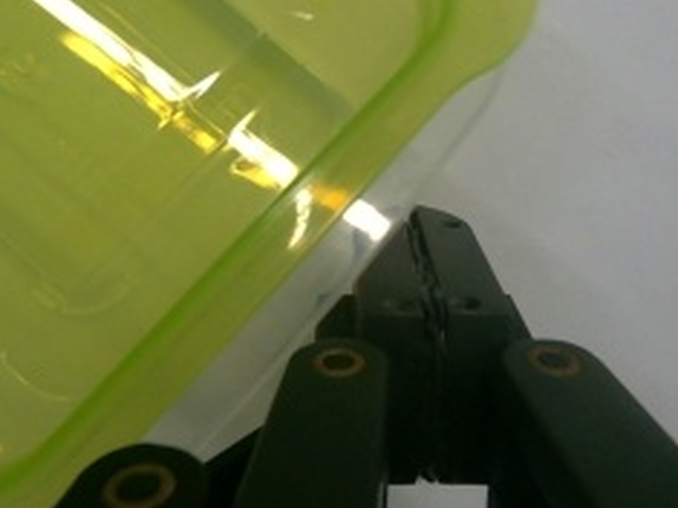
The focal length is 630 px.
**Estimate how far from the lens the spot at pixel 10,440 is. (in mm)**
100

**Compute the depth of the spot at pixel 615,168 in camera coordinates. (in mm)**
139

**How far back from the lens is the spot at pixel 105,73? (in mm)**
125

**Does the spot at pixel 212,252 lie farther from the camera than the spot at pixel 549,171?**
no

